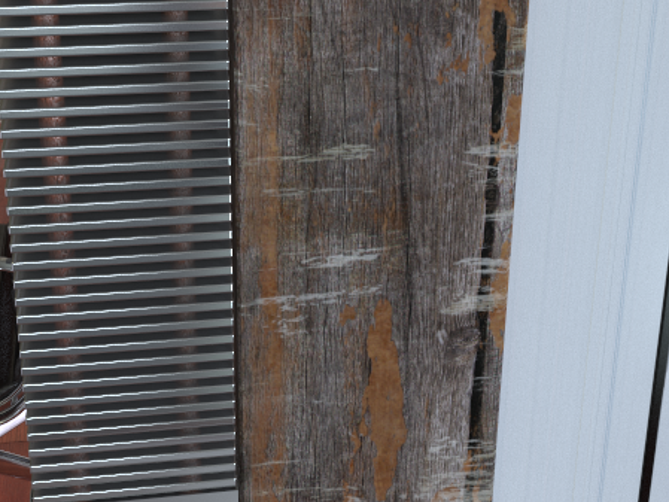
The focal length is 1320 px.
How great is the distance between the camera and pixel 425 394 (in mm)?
774

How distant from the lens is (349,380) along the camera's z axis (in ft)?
2.50

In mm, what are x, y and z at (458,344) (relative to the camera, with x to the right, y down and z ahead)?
(70, 52, 761)

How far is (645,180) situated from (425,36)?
0.53 feet

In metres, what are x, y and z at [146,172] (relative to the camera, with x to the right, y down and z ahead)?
(-0.10, -0.04, 0.68)

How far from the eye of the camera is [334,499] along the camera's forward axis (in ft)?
2.63

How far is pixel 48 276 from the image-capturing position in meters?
0.69

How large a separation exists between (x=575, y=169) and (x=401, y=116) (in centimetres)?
11

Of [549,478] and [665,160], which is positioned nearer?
[665,160]

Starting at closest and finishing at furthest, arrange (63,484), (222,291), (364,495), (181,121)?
(181,121)
(222,291)
(63,484)
(364,495)

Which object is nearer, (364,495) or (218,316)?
(218,316)

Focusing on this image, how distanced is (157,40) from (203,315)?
0.52 feet

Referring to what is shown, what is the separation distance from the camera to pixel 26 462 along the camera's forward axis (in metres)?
2.27

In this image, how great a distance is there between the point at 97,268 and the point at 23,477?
1675 mm

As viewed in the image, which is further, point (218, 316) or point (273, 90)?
point (218, 316)

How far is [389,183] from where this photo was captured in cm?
70

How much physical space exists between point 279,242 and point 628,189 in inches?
7.8

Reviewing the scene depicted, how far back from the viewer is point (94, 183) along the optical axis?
666mm

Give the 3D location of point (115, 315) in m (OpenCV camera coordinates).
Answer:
(-0.11, 0.03, 0.71)

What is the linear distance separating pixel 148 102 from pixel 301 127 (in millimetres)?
81

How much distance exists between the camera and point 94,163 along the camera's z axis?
662 millimetres

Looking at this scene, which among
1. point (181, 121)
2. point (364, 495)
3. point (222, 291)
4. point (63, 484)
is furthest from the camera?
point (364, 495)

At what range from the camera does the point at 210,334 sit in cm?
72
